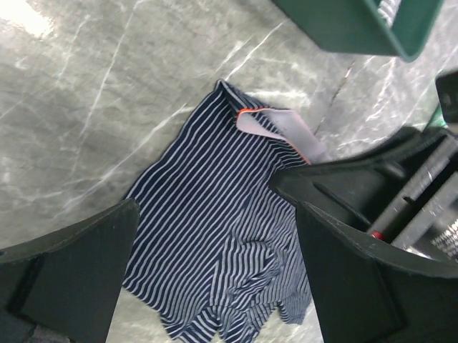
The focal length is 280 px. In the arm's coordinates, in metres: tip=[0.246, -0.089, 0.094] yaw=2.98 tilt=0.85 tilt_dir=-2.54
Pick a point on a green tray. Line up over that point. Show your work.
Green tray: at (348, 26)
Spot straight below the gripper: (150, 167)
Gap right in the picture ≈ 0.146 m
Gap up in the picture ≈ 0.104 m
Picture right, in the arm's axes = (cos(yaw), sin(yaw)) = (cos(2.98), sin(2.98)) = (-0.987, 0.161)
Picture up, in the arm's axes = (-sin(yaw), cos(yaw)) = (-0.161, -0.987)
Move = gap right * picture right + gap up * picture up = 0.146 * (-0.987, 0.161) + 0.104 * (-0.161, -0.987) = (-0.161, -0.079) m
Goal = tip + move = (0.246, -0.089) + (-0.161, -0.079) = (0.085, -0.168) m
Length of the move = sqrt((-0.161)^2 + (-0.079)^2) = 0.179 m
Lined up to begin with (within 0.02 m)? 0.179 >= 0.02, so no
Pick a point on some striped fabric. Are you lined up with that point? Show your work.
Striped fabric: at (215, 262)
Spot straight below the gripper: (150, 167)
Gap right in the picture ≈ 0.059 m
Gap up in the picture ≈ -0.112 m
Picture right, in the arm's axes = (cos(yaw), sin(yaw)) = (cos(2.98), sin(2.98)) = (-0.987, 0.161)
Picture up, in the arm's axes = (-sin(yaw), cos(yaw)) = (-0.161, -0.987)
Move = gap right * picture right + gap up * picture up = 0.059 * (-0.987, 0.161) + (-0.112) * (-0.161, -0.987) = (-0.040, 0.120) m
Goal = tip + move = (0.246, -0.089) + (-0.040, 0.120) = (0.206, 0.031) m
Length of the move = sqrt((-0.040)^2 + 0.120^2) = 0.126 m
Lined up (within 0.02 m)? 0.126 >= 0.02, so no
